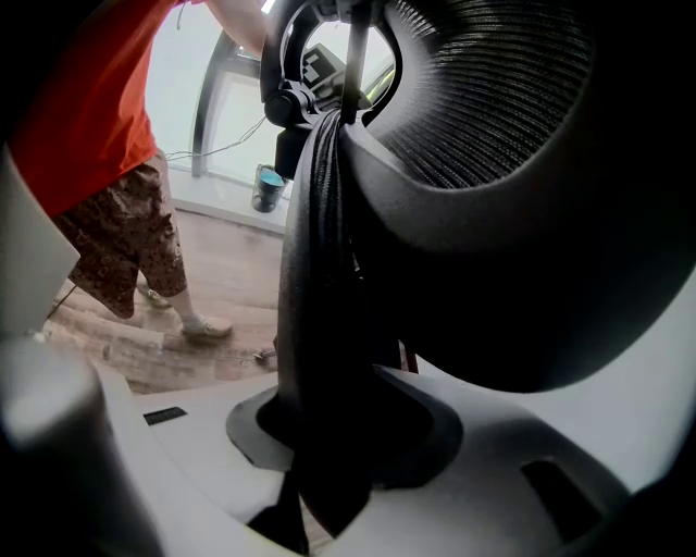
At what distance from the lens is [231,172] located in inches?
39.66

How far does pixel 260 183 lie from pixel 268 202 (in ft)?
0.512

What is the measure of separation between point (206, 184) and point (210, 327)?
1036 millimetres

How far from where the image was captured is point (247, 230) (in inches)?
41.63

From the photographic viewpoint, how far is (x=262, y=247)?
1.077m

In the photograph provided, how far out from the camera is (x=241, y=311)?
0.822 m

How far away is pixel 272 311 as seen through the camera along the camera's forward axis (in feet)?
3.054

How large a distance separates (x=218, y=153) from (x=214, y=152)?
1.03 inches

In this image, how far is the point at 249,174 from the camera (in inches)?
42.75

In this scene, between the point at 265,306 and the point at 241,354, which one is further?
the point at 265,306

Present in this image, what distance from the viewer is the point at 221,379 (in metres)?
0.609

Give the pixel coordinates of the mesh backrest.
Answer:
[491, 131]

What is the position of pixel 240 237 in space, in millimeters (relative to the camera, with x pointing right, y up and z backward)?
(-740, 279, -1005)

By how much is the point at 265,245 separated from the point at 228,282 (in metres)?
0.384

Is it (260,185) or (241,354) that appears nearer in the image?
(241,354)

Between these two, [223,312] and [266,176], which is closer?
[223,312]

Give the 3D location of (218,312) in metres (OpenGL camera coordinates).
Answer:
(-0.698, -0.188, -0.740)

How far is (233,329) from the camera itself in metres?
0.755
